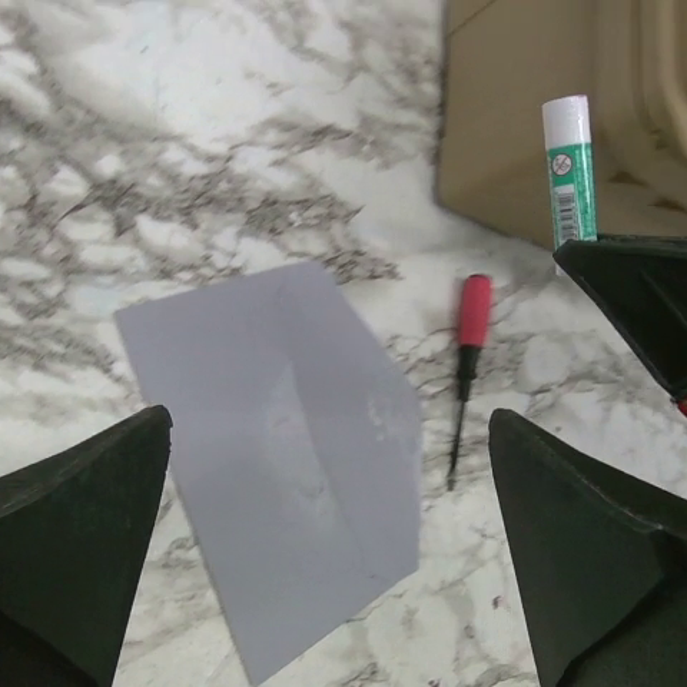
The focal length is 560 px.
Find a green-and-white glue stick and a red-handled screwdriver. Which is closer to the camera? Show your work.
Green-and-white glue stick: pixel (567, 120), depth ≈ 25.6 cm
Red-handled screwdriver: pixel (478, 285), depth ≈ 42.5 cm
Compare the depths: 25.6 < 42.5
Closer to the camera: green-and-white glue stick
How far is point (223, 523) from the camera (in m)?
0.310
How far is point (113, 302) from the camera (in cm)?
29.1
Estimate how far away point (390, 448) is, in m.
0.384
